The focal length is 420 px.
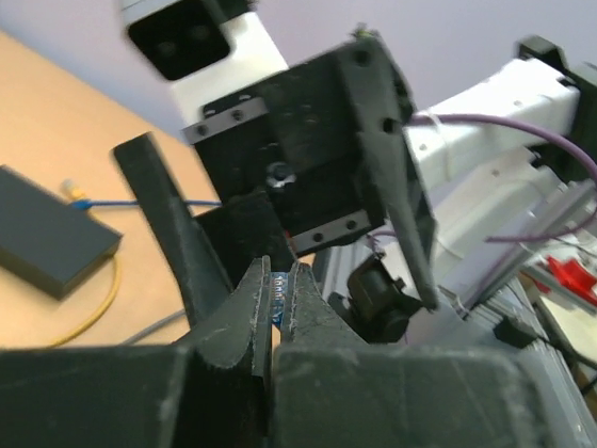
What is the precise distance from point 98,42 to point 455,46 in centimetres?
61.3

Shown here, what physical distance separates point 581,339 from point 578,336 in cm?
2.0

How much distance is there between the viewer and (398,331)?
0.500 m

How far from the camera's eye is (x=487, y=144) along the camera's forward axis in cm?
35.2

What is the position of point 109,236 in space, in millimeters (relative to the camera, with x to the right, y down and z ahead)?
(-212, 14, 465)

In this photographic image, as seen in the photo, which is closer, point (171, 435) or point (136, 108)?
point (171, 435)

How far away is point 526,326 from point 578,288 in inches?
23.53

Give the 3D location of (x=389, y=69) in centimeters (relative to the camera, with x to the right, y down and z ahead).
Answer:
(4.0, -6.7, 18.2)

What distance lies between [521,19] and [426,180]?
1.438ft

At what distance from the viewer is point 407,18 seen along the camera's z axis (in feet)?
2.109

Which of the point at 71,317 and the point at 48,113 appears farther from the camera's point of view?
the point at 48,113

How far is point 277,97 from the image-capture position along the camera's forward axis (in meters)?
0.203

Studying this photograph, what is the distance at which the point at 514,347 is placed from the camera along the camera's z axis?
81.7 centimetres

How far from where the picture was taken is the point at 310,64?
0.196 meters

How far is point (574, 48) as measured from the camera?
62.2 centimetres

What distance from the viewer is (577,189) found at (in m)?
0.664

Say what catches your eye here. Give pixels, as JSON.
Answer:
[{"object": "yellow cable", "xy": [96, 316]}]
